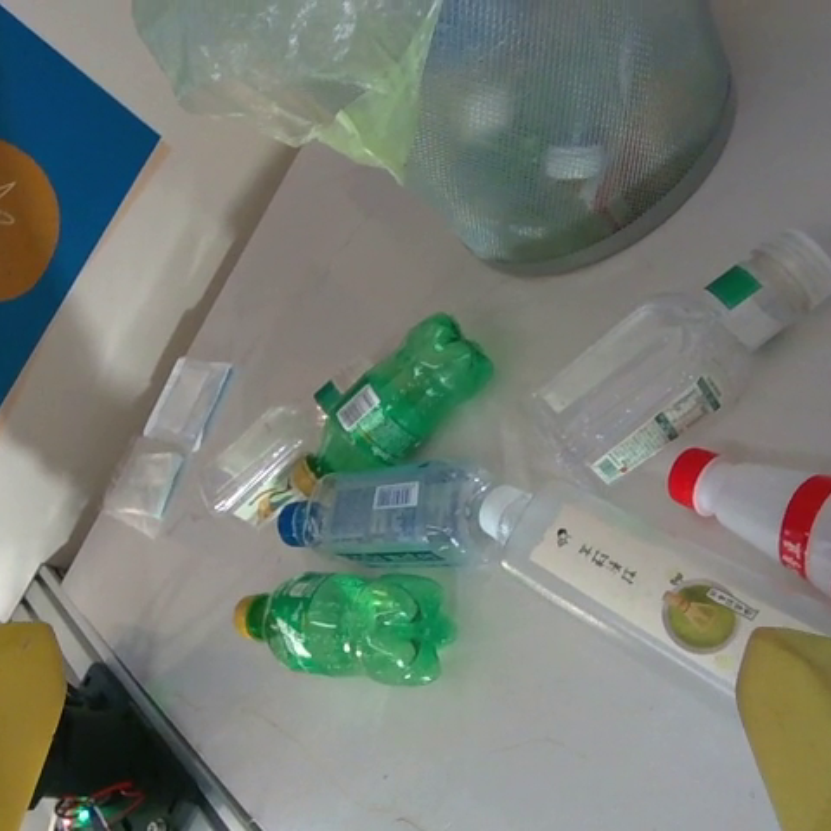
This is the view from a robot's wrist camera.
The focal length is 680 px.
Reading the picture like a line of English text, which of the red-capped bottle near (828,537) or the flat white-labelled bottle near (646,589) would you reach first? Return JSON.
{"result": "the flat white-labelled bottle"}

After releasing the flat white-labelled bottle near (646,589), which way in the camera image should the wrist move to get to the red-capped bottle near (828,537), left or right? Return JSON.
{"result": "right"}

